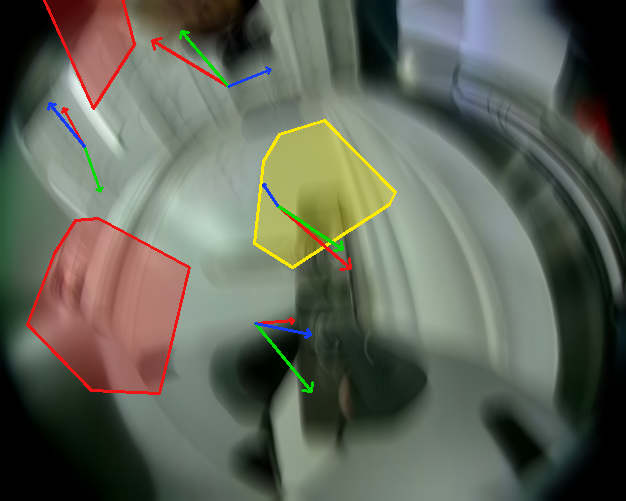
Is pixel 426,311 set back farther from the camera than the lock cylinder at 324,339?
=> no
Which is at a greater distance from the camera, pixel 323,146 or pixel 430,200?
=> pixel 323,146
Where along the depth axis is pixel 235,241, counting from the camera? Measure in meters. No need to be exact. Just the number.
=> 0.23
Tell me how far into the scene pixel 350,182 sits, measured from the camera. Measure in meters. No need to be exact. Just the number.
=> 0.21
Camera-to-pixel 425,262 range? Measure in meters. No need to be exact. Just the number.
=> 0.12
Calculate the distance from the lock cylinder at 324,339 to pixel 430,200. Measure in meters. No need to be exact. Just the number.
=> 0.18
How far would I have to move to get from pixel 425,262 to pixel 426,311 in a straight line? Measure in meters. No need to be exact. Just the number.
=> 0.04
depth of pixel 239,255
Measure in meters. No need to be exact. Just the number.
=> 0.13
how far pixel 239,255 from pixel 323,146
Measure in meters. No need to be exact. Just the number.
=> 0.33
